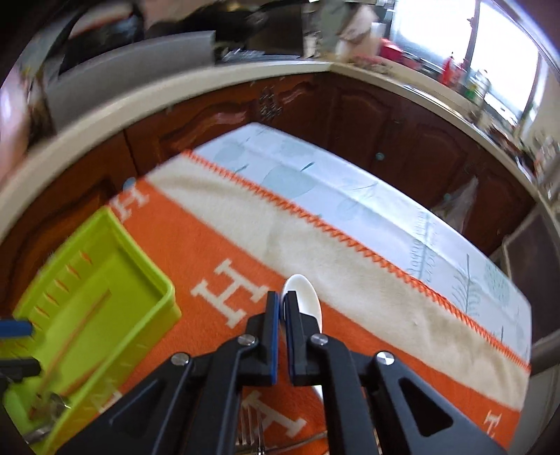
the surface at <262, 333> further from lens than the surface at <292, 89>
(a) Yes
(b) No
b
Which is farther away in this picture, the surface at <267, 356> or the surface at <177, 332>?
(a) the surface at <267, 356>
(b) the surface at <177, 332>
b
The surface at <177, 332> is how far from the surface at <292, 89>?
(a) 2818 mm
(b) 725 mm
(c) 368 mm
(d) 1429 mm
b
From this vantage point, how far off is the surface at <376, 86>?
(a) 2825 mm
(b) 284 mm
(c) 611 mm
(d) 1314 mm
c
